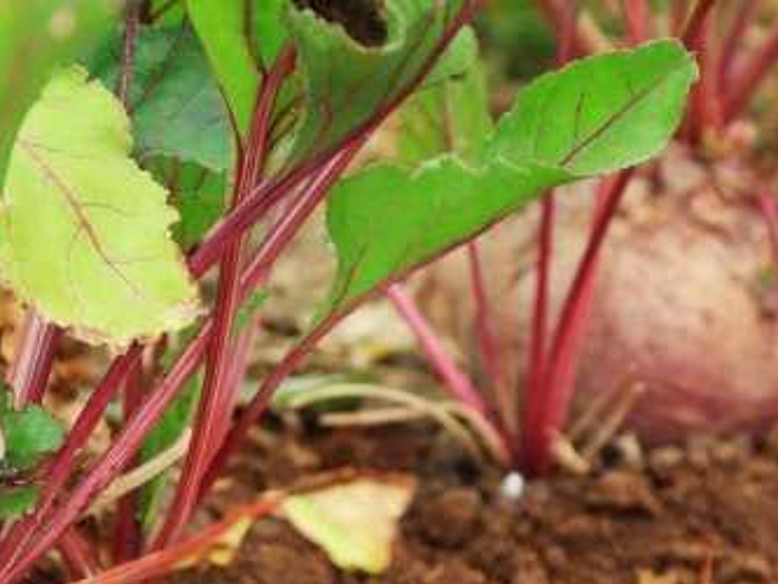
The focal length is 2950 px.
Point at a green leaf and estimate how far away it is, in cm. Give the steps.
Location: (508, 164)
Edges: (325, 304), (690, 66)
Apparent size = sqrt((690 - 325)**2 + (304 - 66)**2) = 436 px
Actual size ~ 8.0 cm
Depth = focal length * actual size / apparent size = 2950 * 8.0 / 436 = 54.1 cm
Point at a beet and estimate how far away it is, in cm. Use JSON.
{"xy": [697, 307], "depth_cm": 75.3}
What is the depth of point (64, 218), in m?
0.52
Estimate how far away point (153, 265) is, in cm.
51.6
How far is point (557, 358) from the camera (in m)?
0.73
